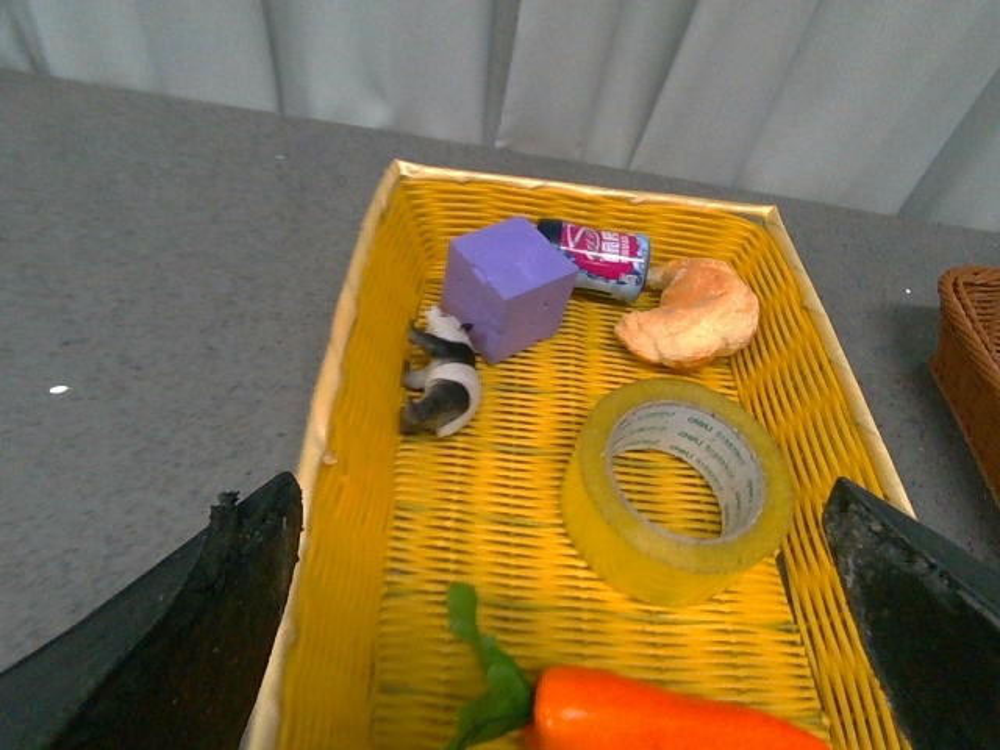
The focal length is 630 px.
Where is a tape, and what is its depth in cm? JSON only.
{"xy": [678, 417], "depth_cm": 34.4}
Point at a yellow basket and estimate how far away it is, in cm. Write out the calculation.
Pixel: (411, 516)
Edge pixels: (301, 455), (892, 470)
Span in the image = √((892 − 301)² + (470 − 455)²) = 591 px
Real span ≈ 28.6 cm
Depth = focal length × real span ÷ span in the image = 630 × 28.6 ÷ 591 = 30.5 cm
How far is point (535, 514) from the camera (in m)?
0.341
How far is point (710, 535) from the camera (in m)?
0.345
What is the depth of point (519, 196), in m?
0.440
